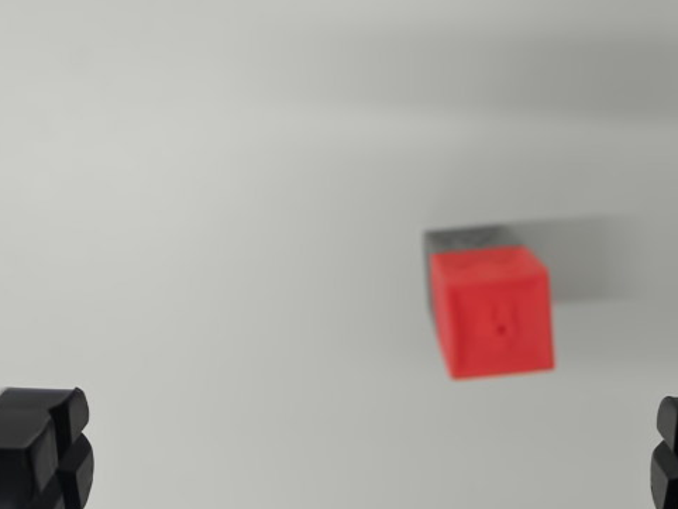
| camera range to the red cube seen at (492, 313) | 361 millimeters |
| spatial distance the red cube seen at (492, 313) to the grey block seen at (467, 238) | 100 millimeters |
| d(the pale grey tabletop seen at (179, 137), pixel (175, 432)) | 195 millimeters |
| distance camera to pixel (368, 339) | 471 millimeters |
